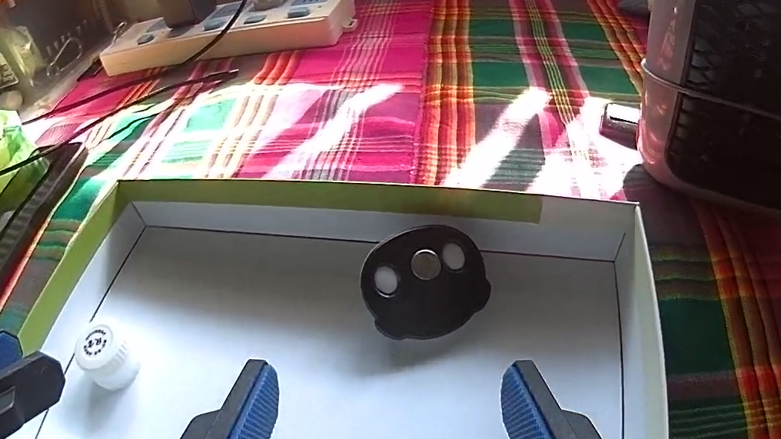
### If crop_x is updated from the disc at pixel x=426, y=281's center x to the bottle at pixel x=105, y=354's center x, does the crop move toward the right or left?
left

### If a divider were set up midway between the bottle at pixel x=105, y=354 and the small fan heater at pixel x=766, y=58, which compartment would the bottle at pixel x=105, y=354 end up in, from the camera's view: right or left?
left

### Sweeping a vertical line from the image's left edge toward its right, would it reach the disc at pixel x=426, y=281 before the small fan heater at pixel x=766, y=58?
yes

